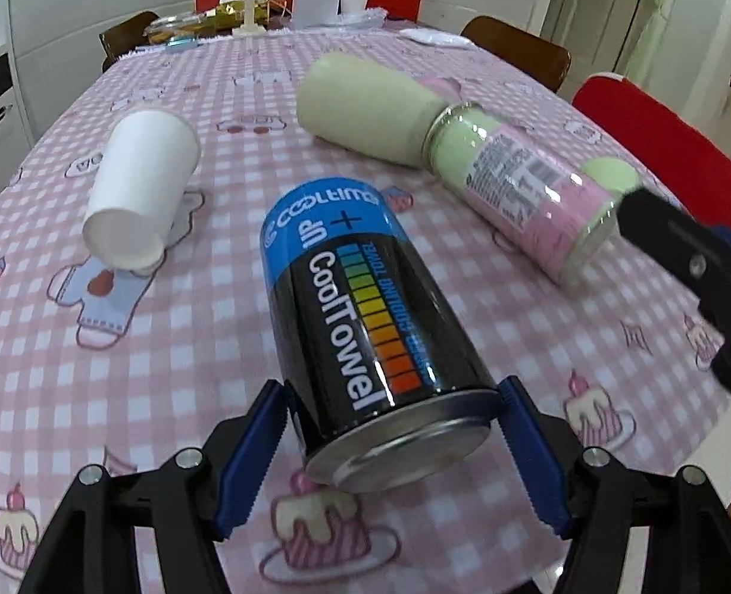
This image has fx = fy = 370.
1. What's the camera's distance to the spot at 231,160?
About 10.6 in
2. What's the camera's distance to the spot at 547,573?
About 4.3 in
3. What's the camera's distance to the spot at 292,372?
About 4.3 in
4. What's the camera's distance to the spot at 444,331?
About 4.1 in
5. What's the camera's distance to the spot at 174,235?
About 8.3 in
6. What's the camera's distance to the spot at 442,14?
About 41.7 in
